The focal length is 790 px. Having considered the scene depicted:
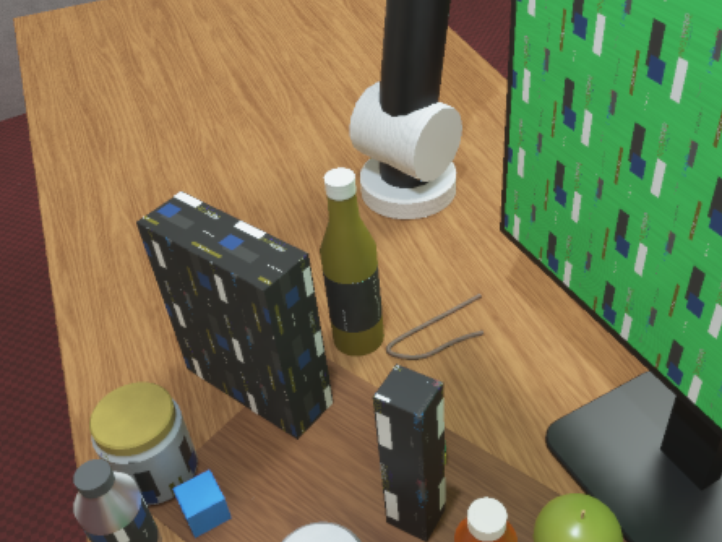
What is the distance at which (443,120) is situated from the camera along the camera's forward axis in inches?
39.96

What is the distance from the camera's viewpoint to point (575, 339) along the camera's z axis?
0.899 m

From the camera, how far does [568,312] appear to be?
932 mm

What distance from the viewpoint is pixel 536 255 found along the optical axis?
0.830 meters

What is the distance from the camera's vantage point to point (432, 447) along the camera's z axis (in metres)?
0.654

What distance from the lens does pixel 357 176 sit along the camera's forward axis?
1.165m

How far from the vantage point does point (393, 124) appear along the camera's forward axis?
1.011 meters

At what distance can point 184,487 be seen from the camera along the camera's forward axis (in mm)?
757

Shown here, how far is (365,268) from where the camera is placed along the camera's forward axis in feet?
2.705

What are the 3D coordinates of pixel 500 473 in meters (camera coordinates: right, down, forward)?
(0.139, 0.200, 0.781)

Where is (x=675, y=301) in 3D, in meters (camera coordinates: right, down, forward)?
(0.263, 0.025, 0.649)

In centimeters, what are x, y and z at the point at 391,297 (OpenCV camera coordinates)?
(3.9, 3.3, 97.4)
